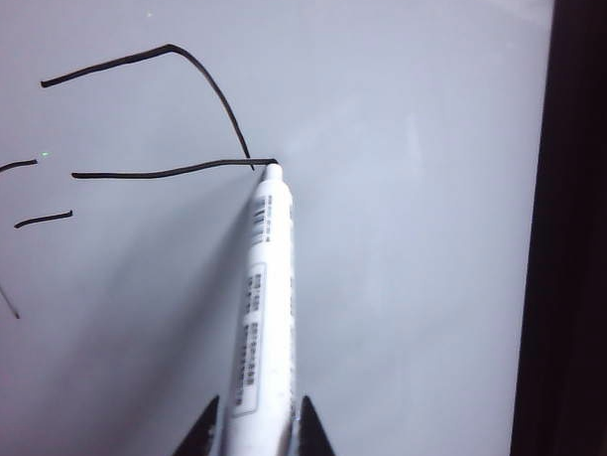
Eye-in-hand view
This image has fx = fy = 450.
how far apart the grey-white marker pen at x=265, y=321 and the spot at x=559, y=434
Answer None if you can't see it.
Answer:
0.184 metres
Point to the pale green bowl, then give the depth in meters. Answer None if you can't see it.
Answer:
None
